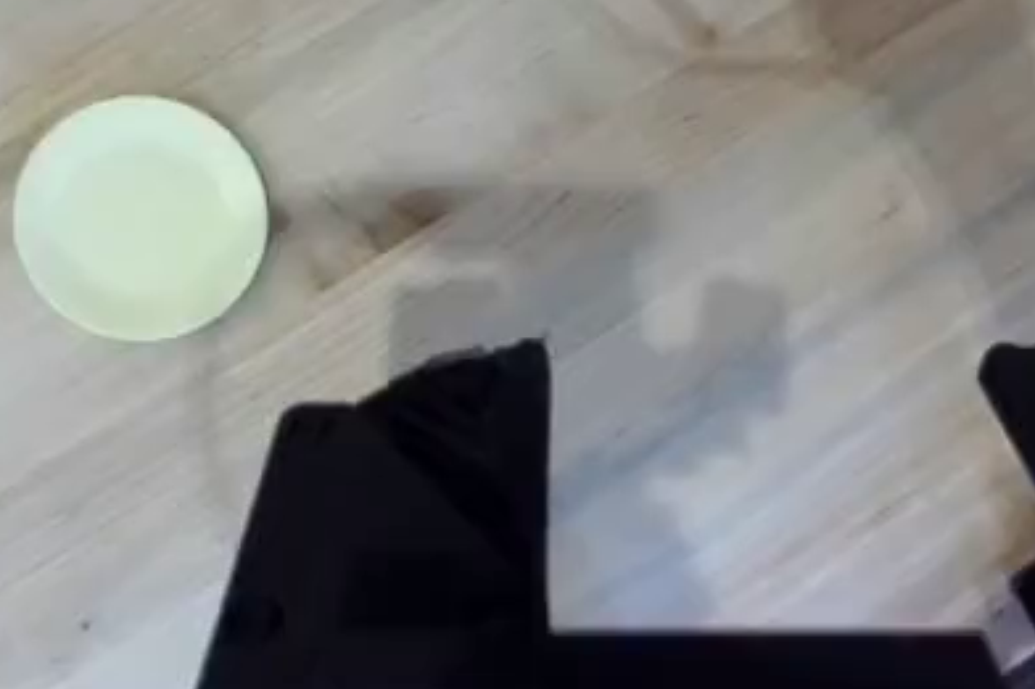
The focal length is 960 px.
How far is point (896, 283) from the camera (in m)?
0.50
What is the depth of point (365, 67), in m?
0.47
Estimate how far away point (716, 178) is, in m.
0.49
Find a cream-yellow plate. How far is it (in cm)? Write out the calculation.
Location: (143, 220)
Endpoints: (14, 219), (267, 219)
Span in the image = 267 − 14 = 253 px
True span ≈ 11.7 cm
Distance from the camera = focal length × true span ÷ span in the image = 960 × 11.7 ÷ 253 = 44.4 cm
